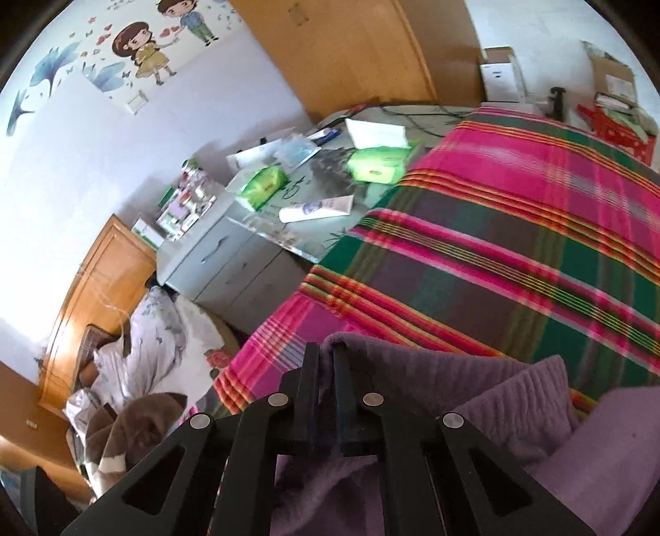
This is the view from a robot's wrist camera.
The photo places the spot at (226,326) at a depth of 36.8 inches.
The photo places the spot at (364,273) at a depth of 8.4 inches.
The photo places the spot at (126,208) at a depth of 35.7 inches.
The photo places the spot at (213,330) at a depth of 31.8 inches.
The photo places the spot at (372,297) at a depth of 7.8 inches.
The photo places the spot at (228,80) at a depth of 34.7 inches.
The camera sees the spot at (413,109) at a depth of 23.4 inches.
